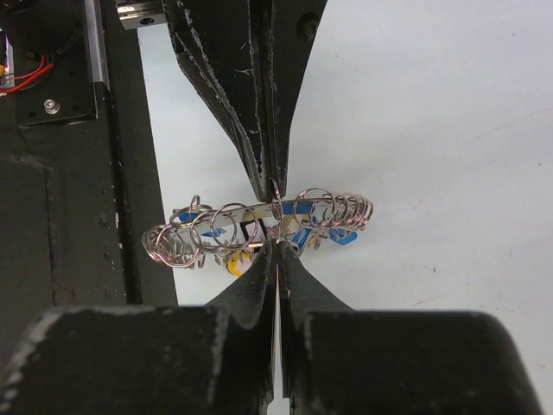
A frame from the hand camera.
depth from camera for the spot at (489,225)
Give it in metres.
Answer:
0.351 metres.
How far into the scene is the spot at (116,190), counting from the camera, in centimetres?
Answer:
32.0 centimetres.
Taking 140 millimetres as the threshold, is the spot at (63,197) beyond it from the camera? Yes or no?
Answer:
Yes.
